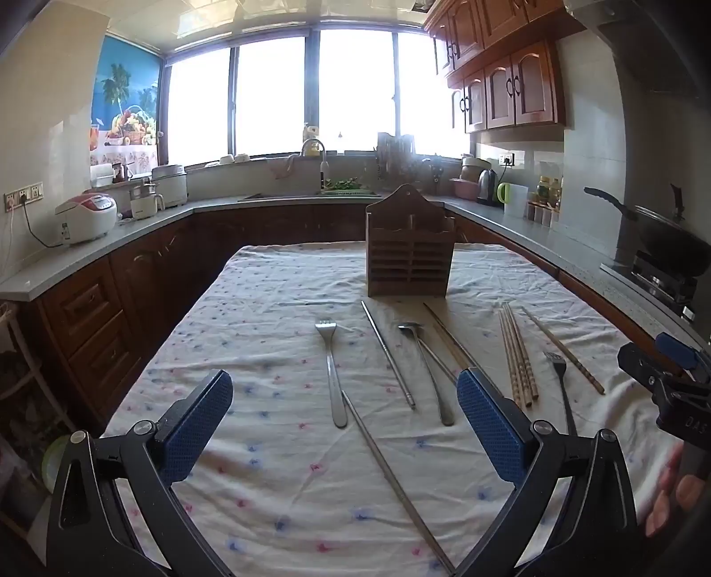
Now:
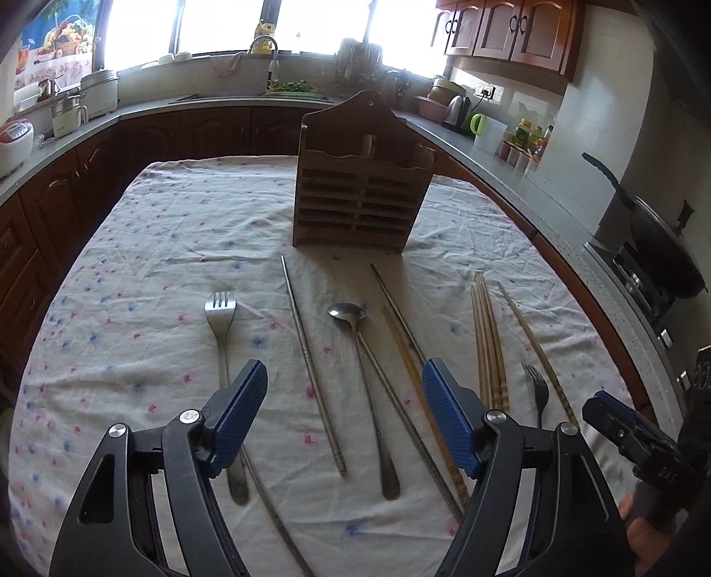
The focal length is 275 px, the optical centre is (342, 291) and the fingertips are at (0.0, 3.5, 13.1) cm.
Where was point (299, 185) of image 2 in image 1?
[370, 252]
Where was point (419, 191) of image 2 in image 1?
[449, 248]
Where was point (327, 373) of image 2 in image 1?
[399, 357]
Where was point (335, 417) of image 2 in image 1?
[406, 379]
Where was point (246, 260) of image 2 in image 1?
[337, 304]
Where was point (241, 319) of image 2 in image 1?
[339, 333]
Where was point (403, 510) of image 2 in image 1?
[458, 432]
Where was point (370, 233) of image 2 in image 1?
[421, 283]
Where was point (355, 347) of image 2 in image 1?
[416, 344]
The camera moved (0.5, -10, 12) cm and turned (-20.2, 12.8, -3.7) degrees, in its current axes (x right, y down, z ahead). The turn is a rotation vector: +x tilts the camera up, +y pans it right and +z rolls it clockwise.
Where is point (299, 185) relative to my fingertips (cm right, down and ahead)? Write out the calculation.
Match in image 1: (370, 252)
Lens distortion: too large to triangulate
Depth by eye ≈ 26.5 cm
Right of the camera ≈ -4.3 cm
Down from the camera ≈ -10.9 cm
Offset = (right, down, depth) - fingertips = (-4.3, -10.9, 26.5) - (0.0, 3.5, 13.1) = (-4.3, -14.4, 13.4) cm
Would the fingertips close on that exact spot? no
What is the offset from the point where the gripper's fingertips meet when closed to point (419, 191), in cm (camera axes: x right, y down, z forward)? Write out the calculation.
Match in image 1: (449, 248)
Lens distortion: too large to triangulate
Depth by eye ≈ 28.5 cm
Right of the camera ≈ 8.6 cm
Down from the camera ≈ -11.2 cm
Offset = (right, down, depth) - fingertips = (8.6, -11.2, 28.5) - (0.0, 3.5, 13.1) = (8.6, -14.7, 15.4) cm
Would the fingertips close on that exact spot? no
